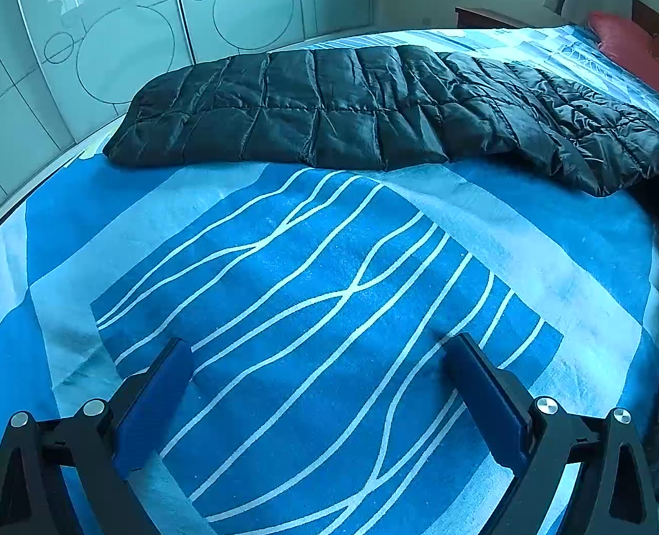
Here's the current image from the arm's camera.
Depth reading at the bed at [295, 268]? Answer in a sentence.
Relative to the camera, the bed at [295, 268] sits at a depth of 0.128 m.
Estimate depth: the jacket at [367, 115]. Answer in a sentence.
The jacket at [367, 115] is at a depth of 0.174 m.
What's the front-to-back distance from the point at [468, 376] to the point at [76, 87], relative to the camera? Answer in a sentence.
The depth offset of the point at [76, 87] relative to the point at [468, 376] is 0.887 m.
